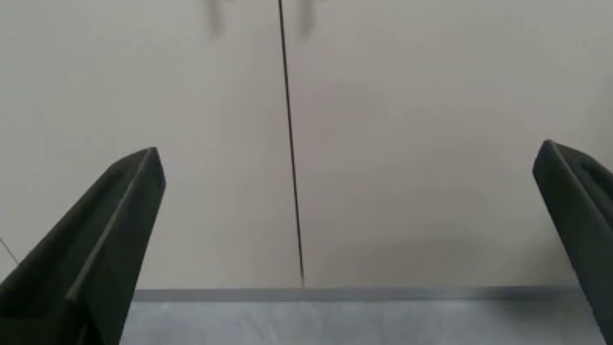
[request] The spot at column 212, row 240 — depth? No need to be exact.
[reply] 633 millimetres
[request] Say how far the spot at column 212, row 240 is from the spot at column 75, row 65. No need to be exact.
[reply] 265 millimetres
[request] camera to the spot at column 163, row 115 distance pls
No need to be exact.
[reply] 507 millimetres
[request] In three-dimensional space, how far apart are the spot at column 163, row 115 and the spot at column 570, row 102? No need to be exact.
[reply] 406 millimetres
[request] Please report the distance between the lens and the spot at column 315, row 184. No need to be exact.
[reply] 571 millimetres
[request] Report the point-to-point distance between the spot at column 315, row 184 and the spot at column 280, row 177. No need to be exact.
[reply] 40 millimetres
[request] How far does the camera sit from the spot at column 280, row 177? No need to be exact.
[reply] 562 millimetres
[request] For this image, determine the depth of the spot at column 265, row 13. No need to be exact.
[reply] 436 millimetres
